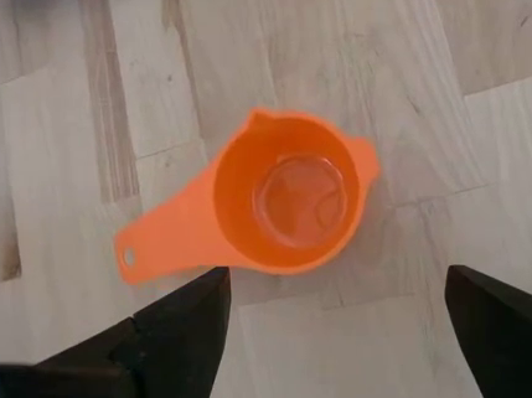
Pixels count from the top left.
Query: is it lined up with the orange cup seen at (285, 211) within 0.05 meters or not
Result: Yes
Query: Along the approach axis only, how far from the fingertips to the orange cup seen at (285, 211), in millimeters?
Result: 105
